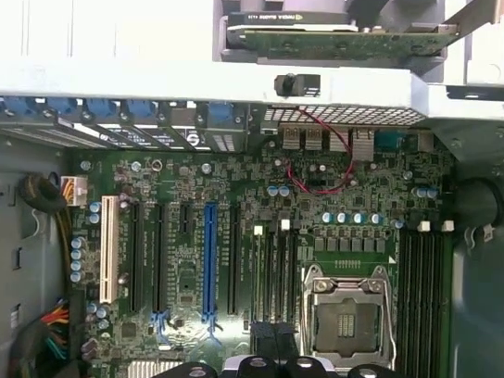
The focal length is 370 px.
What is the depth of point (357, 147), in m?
0.284
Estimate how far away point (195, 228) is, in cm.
31.0
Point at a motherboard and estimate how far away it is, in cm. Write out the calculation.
Location: (196, 246)
Edge pixels: (71, 275), (446, 256)
Span in the image = sqrt((446 - 71)^2 + (275 - 256)^2) = 375 px
Real span: about 31.8 cm
Depth = focal length * real span / span in the image = 370 * 31.8 / 375 = 31.4 cm
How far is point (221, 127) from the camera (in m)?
0.200
